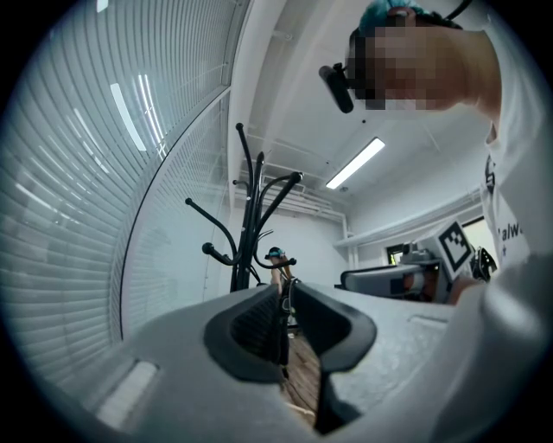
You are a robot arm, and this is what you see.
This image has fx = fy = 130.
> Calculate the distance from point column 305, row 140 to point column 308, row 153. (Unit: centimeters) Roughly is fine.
Looks like 29 centimeters.
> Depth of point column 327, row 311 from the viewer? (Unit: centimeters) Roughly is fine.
Estimated at 6 centimeters.
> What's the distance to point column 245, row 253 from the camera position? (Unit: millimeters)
Depth: 315 millimeters.
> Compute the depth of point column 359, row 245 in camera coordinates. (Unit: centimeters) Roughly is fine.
It's about 320 centimeters away.
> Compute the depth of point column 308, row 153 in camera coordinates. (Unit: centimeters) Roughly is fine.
About 241 centimeters.
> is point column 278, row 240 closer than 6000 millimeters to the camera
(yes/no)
Yes
